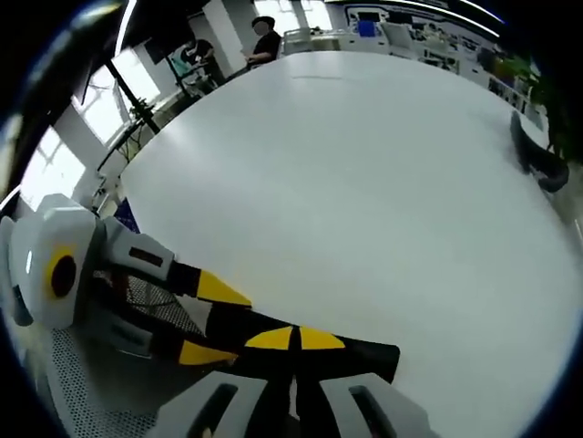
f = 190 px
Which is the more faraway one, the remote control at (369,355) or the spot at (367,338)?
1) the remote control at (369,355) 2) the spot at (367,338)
2)

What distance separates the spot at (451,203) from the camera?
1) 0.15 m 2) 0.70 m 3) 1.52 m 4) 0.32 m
1)

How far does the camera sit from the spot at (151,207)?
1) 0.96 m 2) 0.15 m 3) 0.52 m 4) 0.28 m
4)

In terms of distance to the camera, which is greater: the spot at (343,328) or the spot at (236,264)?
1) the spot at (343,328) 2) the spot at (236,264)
2)

